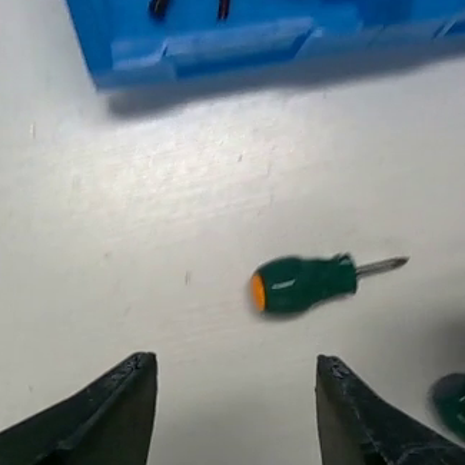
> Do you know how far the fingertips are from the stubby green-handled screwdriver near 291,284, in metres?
Roughly 0.17 m.
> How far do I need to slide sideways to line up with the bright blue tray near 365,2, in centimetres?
Around 7 cm right.
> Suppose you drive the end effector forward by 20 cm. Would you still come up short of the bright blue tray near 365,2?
Yes
